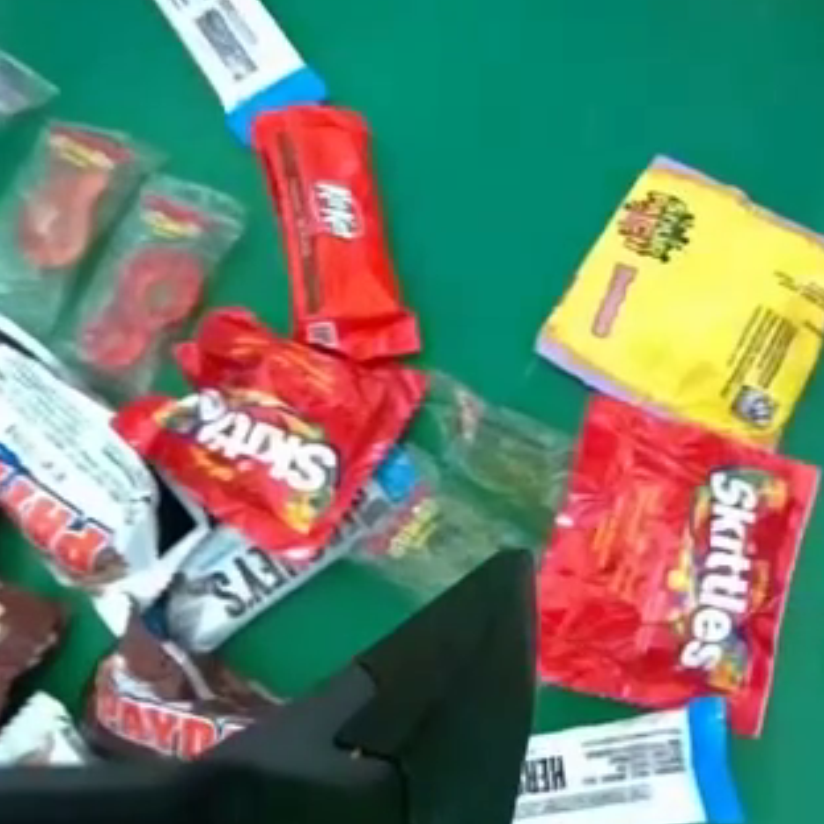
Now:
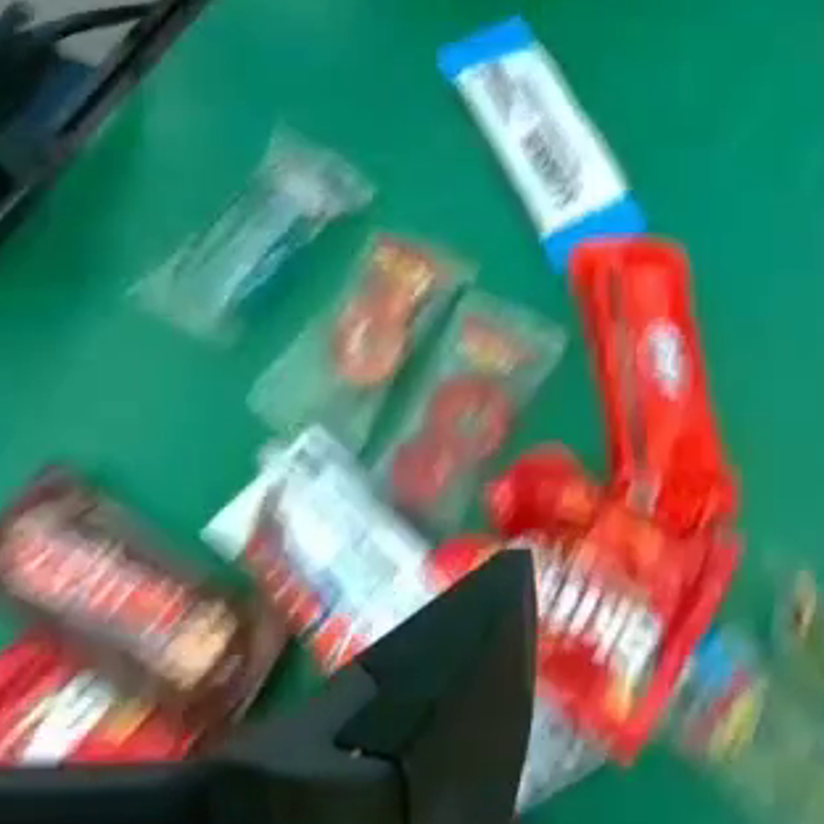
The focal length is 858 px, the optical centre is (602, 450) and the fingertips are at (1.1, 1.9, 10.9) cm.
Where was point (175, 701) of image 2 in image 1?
out of view
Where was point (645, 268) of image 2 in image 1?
[326, 132]
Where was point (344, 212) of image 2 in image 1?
[26, 108]
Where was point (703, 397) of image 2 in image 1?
[385, 245]
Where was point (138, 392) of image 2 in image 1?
out of view
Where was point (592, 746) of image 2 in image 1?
[283, 568]
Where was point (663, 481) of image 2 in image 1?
[347, 324]
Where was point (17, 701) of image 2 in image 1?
out of view
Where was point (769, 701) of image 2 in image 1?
[446, 507]
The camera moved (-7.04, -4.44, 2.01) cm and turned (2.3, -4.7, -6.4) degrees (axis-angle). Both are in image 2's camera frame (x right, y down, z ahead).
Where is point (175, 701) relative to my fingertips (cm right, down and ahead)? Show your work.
Same point in image 1: out of view, so can't triangulate
Depth ≈ 22.8 cm
Right of the camera = (x - centre x) · depth / focal length = (175 - 602) · 22.8 / 858 = -11.3 cm
Down from the camera = (y - centre y) · depth / focal length = (701 - 450) · 22.8 / 858 = 6.7 cm
Offset = (right, down, depth) - fingertips = (-11.3, 6.7, 22.8) - (1.1, 1.9, 10.9) = (-12.4, 4.8, 11.9) cm
Between the fingers? no
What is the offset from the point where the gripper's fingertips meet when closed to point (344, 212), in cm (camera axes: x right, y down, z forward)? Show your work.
Same point in image 1: (26, 108)
Lens distortion: small
Corrected for the turn = (26, 108) rotated by (-2.3, 4.7, 6.4) degrees = (167, 108)
Parallax in x = 167 - 344 = -177 px
Pixels from centre = 167 - 602 = -435 px
Depth = (focal length · move right - pixels from centre · move ahead) / parallax = (858 · (-7.04) - (-435) · 2.01) / (-177) = (-6040.32 - (-874.35)) / (-177) = -5165.97 / (-177) = 29.2 cm
Right of the camera = (x - centre x) · depth / focal length = (344 - 602) · 29.2 / 858 = -8.8 cm
Down from the camera = (y - centre y) · depth / focal length = (212 - 450) · 29.2 / 858 = -8.1 cm
Offset = (right, down, depth) - fingertips = (-8.8, -8.1, 29.2) - (1.1, 1.9, 10.9) = (-9.9, -10.0, 18.3) cm
Between the fingers? no
